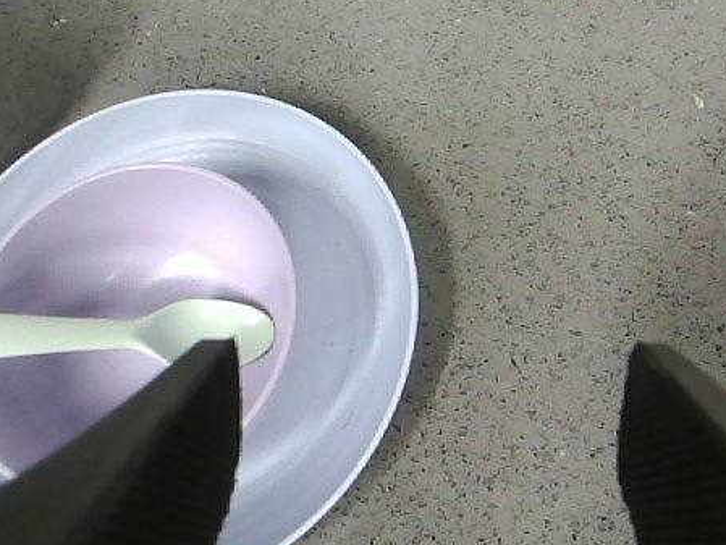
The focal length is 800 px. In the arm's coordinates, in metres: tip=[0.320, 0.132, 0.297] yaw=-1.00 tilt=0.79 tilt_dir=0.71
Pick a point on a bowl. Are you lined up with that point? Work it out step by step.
Bowl: pixel (316, 430)
Spot straight below the gripper: (500, 495)
Offset right in the image ≈ -0.075 m
Offset up in the image ≈ 0.024 m
Image right, in the arm's axes = (cos(yaw), sin(yaw)) = (cos(-1.00), sin(-1.00)) = (0.540, -0.841)
Image up, in the arm's axes = (-sin(yaw), cos(yaw)) = (0.841, 0.540)
Move = offset right · image right + offset up · image up = -0.075 · (0.540, -0.841) + 0.024 · (0.841, 0.540) = (-0.020, 0.076) m
New position = tip + move = (0.320, 0.132) + (-0.020, 0.076) = (0.300, 0.208) m
Length of the move = √((-0.020)² + 0.076²) = 0.079 m
Lined up (within 0.02 m)? 0.079 ≥ 0.02, so no
